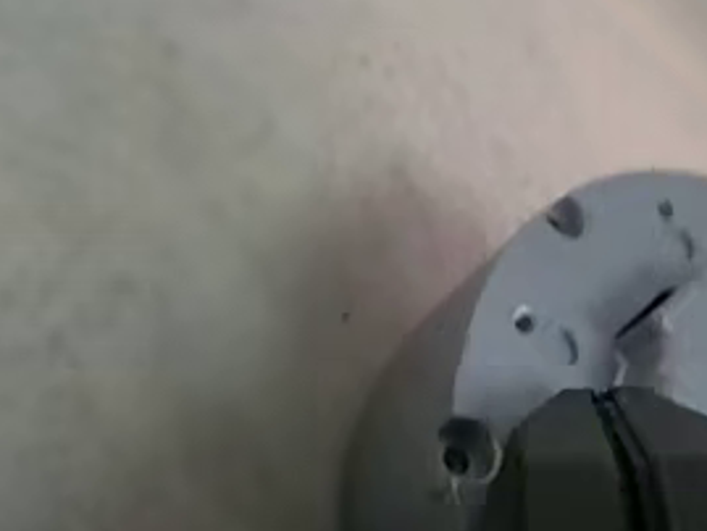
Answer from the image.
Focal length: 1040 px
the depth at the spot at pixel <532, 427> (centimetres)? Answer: 8.3
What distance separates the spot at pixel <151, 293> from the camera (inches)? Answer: 5.2
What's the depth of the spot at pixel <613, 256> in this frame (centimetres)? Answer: 12.7
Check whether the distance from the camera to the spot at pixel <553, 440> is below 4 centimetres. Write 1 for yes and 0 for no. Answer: 0
